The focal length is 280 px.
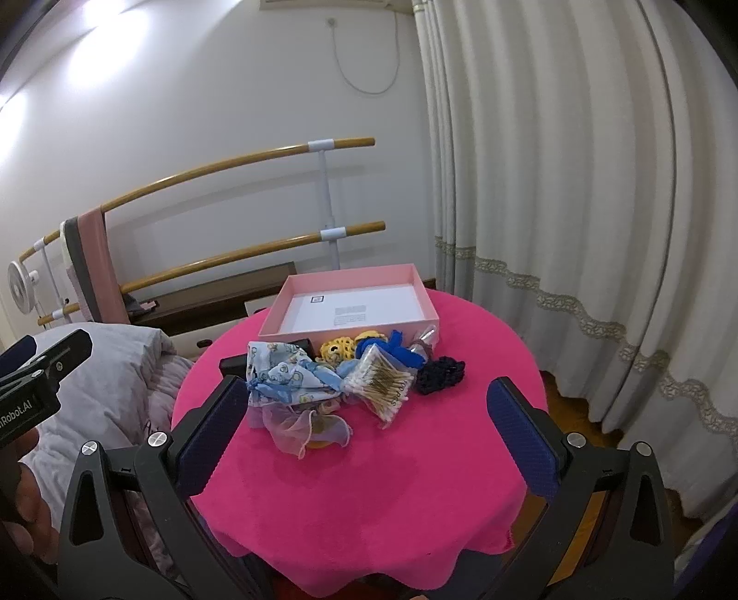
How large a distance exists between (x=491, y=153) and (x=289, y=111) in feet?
3.823

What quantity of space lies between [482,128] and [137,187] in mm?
1967

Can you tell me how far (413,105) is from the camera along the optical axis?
5.242ft

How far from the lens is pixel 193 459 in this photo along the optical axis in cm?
6.6

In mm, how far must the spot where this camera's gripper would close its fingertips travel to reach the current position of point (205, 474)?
84

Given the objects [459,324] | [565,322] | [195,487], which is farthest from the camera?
[565,322]

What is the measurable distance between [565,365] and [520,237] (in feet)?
2.066

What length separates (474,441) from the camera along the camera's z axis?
0.281 metres

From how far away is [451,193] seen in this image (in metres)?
1.546

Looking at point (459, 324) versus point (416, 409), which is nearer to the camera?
point (416, 409)

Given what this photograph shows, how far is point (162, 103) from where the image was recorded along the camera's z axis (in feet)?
3.453

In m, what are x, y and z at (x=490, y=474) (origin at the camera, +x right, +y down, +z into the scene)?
(0.133, 0.188, 0.239)

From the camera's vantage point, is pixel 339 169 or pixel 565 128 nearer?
pixel 565 128

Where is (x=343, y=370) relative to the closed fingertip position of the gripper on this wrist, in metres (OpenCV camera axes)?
(-0.029, 0.057, 0.231)

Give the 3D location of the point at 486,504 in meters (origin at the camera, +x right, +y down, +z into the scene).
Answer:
(0.121, 0.206, 0.209)

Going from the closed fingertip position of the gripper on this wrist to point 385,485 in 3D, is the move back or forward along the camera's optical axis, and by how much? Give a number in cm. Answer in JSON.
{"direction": "forward", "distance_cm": 11.8}

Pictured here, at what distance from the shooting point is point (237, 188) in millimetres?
1478

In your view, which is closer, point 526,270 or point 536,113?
point 536,113

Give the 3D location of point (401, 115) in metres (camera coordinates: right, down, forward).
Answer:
(0.236, -1.219, 1.611)

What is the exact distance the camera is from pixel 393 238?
2.001 meters

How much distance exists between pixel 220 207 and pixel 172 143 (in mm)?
536

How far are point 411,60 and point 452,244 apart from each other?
134.9 cm

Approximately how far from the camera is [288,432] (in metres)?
0.287

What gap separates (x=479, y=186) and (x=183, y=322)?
1.766 meters

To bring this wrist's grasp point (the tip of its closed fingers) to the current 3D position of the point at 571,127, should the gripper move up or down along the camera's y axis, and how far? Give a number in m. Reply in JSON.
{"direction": "up", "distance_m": 0.664}

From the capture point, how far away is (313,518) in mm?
217

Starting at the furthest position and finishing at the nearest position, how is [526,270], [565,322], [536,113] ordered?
[526,270] → [565,322] → [536,113]
